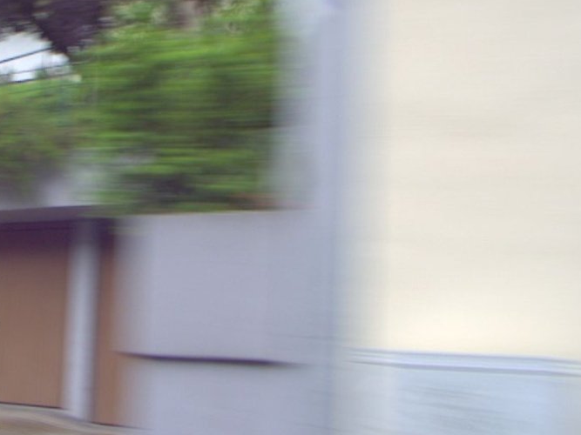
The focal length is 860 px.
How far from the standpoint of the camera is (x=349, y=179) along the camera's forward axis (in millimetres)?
4125

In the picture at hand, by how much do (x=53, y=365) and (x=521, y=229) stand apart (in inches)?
327

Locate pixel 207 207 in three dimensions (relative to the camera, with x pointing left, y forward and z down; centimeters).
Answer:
(41, 432, -5)

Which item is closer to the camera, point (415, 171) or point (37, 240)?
point (415, 171)

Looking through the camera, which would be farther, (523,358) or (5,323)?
(5,323)

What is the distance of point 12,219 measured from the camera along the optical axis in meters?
11.2

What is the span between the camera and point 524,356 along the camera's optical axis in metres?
3.82

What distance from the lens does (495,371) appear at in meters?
3.49

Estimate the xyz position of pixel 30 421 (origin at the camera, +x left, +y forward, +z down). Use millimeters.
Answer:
(3157, 10081, 2391)

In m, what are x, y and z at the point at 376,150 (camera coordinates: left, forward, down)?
(-0.36, 4.14, -0.28)

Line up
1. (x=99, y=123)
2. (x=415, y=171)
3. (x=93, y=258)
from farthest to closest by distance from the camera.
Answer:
1. (x=93, y=258)
2. (x=99, y=123)
3. (x=415, y=171)

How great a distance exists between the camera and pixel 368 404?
3941 mm

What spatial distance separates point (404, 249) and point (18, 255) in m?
8.53

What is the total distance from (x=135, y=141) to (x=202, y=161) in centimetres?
38

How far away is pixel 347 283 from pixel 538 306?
771 millimetres

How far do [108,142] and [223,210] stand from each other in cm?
73

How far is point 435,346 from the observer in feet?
12.9

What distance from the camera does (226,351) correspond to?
412 cm

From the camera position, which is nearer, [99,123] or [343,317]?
[343,317]

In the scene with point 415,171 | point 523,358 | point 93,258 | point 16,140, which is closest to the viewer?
point 523,358

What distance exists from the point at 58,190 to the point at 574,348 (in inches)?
307

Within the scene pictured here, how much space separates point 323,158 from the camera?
4.17 meters

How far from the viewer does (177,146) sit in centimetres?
452
